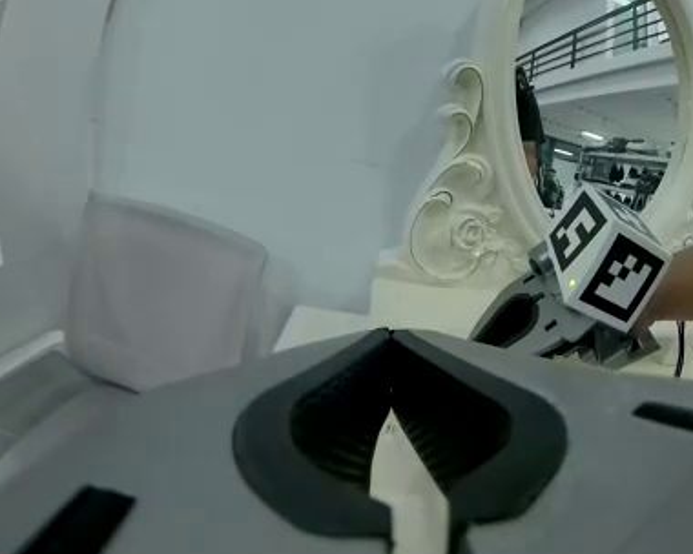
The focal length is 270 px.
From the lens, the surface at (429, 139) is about 38 centimetres away.
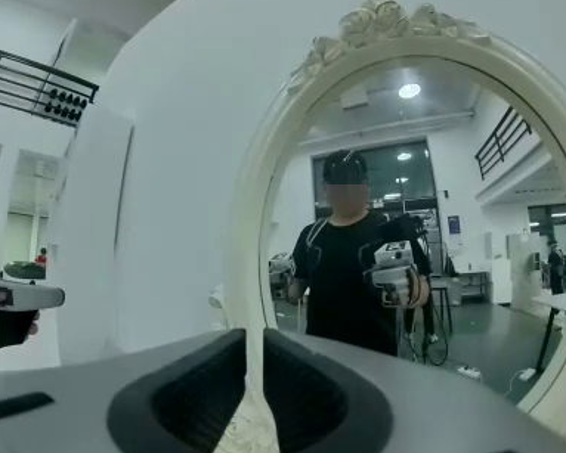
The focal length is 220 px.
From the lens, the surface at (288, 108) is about 33 centimetres away.
